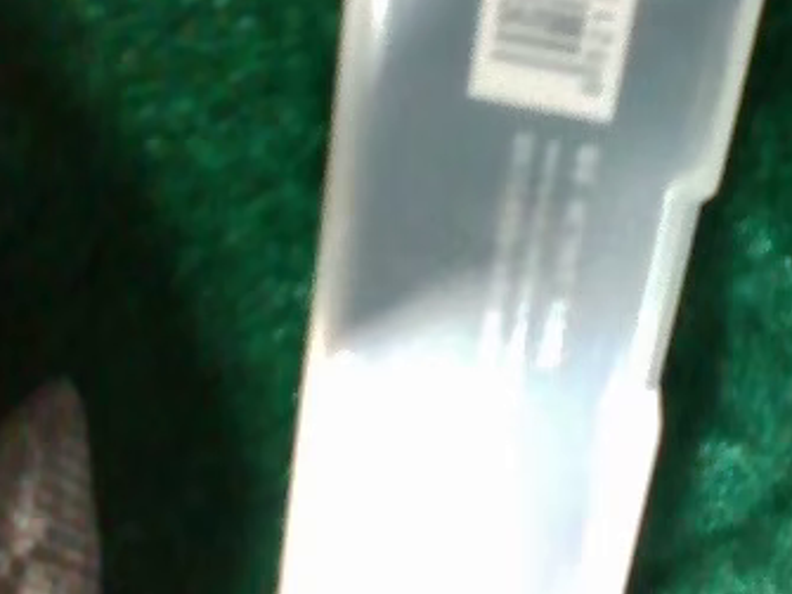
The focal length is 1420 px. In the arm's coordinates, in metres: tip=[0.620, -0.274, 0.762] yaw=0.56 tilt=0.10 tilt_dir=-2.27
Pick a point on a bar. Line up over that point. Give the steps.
Bar: pixel (547, 124)
Where the gripper would land: (643, 349)
Offset right in the picture ~ -0.008 m
Offset up in the picture ~ 0.024 m
Picture right, in the arm's axes = (cos(yaw), sin(yaw)) = (cos(0.56), sin(0.56)) = (0.847, 0.531)
Picture up, in the arm's axes = (-sin(yaw), cos(yaw)) = (-0.531, 0.847)
Move = offset right * picture right + offset up * picture up = -0.008 * (0.847, 0.531) + 0.024 * (-0.531, 0.847) = (-0.020, 0.016) m
Goal = tip + move = (0.620, -0.274) + (-0.020, 0.016) = (0.600, -0.258) m
Distance to move = sqrt((-0.020)**2 + 0.016**2) = 0.026 m
Lined up already (within 0.02 m)? 0.026 >= 0.02, so no
